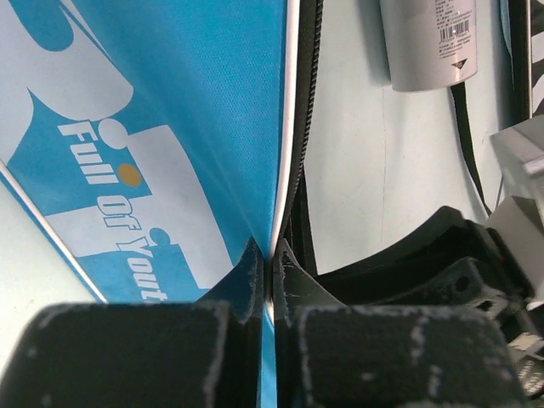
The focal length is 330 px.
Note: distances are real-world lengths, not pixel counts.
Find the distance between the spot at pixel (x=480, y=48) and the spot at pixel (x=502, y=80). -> 2.5 inches.
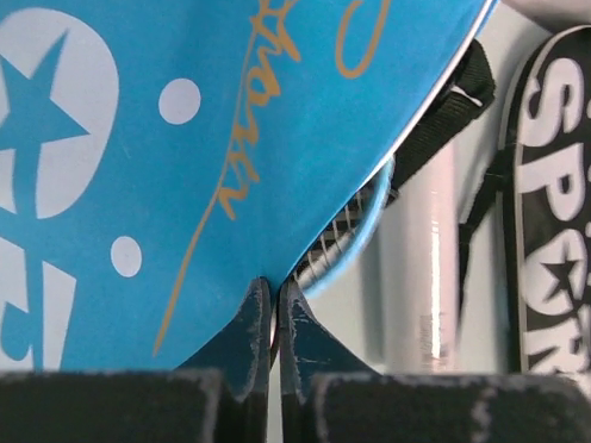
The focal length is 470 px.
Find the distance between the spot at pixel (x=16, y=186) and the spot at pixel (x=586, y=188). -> 21.4 inches.
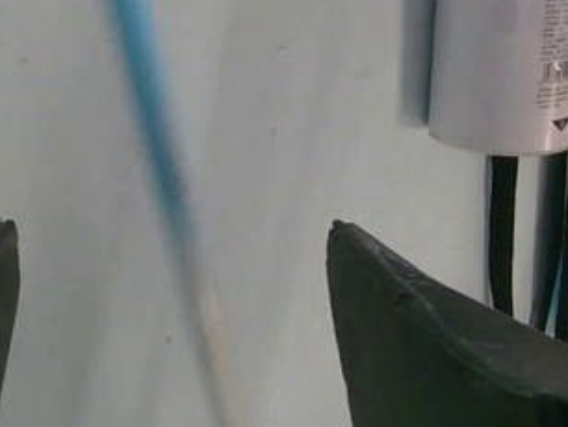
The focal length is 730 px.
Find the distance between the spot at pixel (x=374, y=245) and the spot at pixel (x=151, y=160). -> 4.4 inches.
